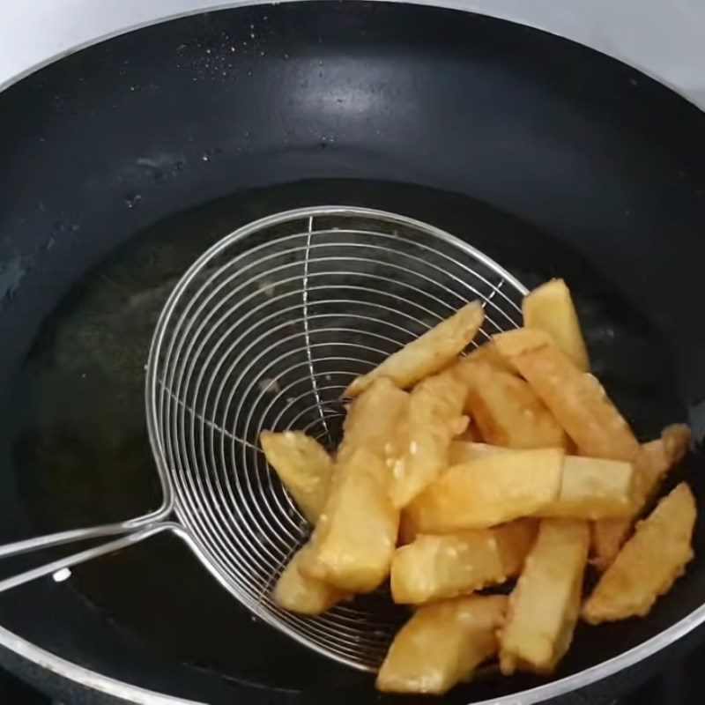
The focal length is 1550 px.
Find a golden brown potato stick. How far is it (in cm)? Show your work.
Position in the image: (487, 491)
Opposite edges: (404, 519), (561, 466)
Size in pixels = √((561 - 404)² + (519 - 466)²) = 166 px
Real size ≈ 6.2 cm
Distance from the camera = focal length × real size / size in pixels = 1550 × 6.2 / 166 = 57.9 cm
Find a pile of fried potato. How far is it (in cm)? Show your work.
Position in the image: (486, 498)
Opposite edges: (285, 568), (684, 452)
Size in pixels = √((684 - 285)² + (568 - 452)²) = 416 px
Real size ≈ 15.8 cm
Distance from the camera = focal length × real size / size in pixels = 1550 × 15.8 / 416 = 58.9 cm
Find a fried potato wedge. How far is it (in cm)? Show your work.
Position in the image: (576, 483)
Opposite edges: (451, 451), (633, 499)
Size in pixels = √((633 - 451)² + (499 - 451)²) = 188 px
Real size ≈ 7.0 cm
Distance from the camera = focal length × real size / size in pixels = 1550 × 7.0 / 188 = 57.7 cm
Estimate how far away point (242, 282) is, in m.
0.761
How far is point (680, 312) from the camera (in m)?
0.714
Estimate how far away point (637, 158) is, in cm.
75.5
